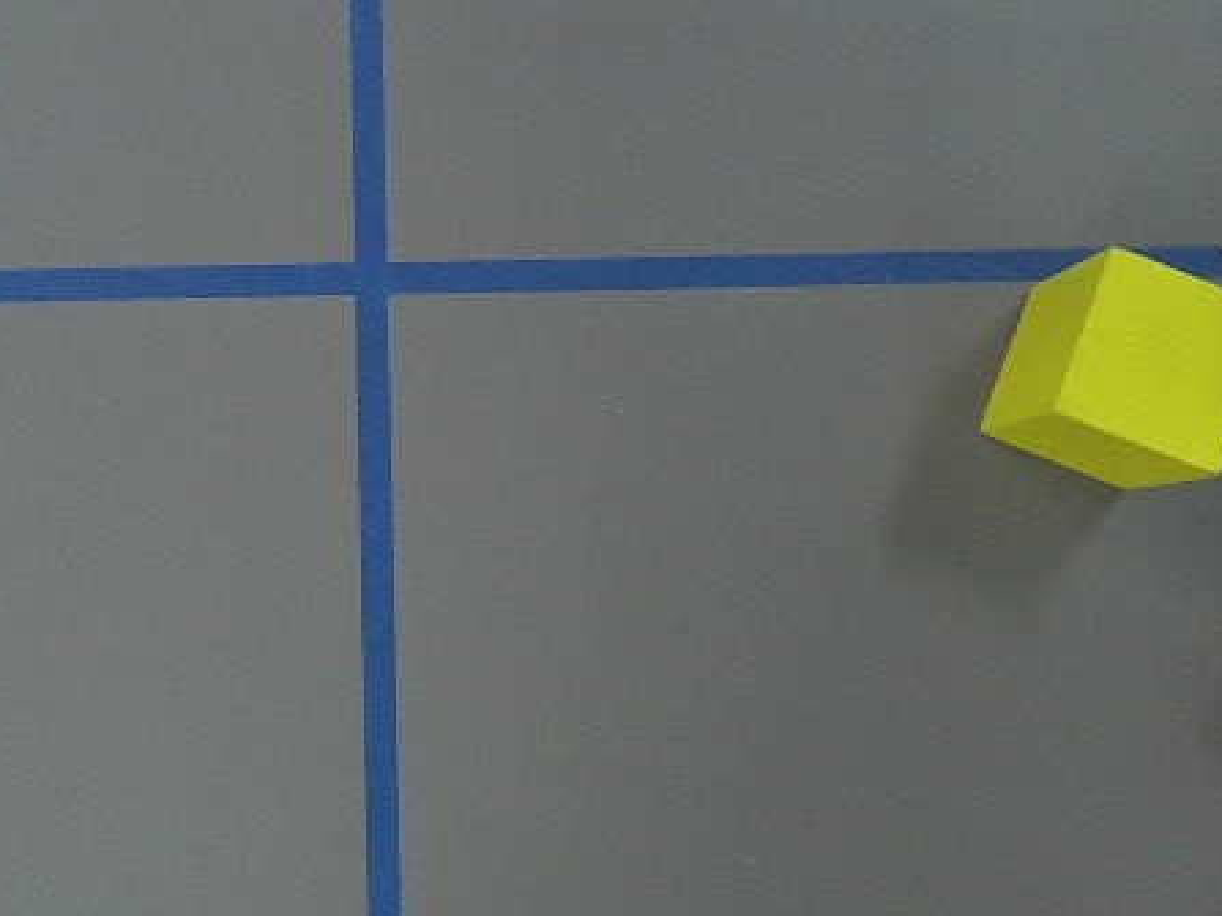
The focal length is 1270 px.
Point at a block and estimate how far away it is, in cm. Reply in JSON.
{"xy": [1127, 378], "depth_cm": 34.2}
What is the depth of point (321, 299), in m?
0.387
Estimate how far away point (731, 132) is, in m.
0.394
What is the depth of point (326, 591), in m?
0.383
